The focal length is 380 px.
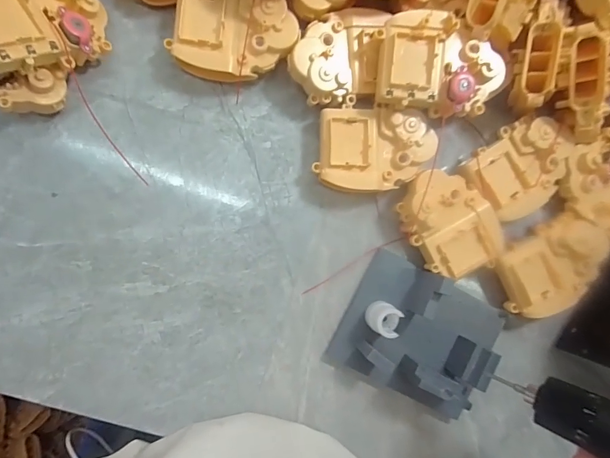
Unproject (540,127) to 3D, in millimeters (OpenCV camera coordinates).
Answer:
(203, -88, 335)

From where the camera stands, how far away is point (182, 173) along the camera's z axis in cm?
32.1

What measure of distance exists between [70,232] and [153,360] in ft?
0.417

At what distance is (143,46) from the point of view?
0.319m

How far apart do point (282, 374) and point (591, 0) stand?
40.5cm

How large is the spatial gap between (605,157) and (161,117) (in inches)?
15.64

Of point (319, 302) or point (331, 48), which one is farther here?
point (319, 302)

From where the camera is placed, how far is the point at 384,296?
0.343 meters

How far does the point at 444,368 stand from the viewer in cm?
34.8

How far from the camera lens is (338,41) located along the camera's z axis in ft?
1.016

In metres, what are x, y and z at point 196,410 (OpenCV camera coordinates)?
(-0.094, 0.156, 0.323)

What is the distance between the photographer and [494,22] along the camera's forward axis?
11.40 inches

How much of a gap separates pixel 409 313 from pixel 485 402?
0.120 m

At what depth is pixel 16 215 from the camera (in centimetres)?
30.2

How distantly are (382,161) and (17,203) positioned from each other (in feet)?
0.995

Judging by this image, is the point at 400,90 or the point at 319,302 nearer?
the point at 400,90

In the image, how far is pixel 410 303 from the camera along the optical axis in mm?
346

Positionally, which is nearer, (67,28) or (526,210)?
(67,28)

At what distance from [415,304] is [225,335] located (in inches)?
6.74

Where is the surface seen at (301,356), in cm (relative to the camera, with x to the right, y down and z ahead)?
(-0.3, 11.5, 34.0)

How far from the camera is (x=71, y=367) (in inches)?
12.08
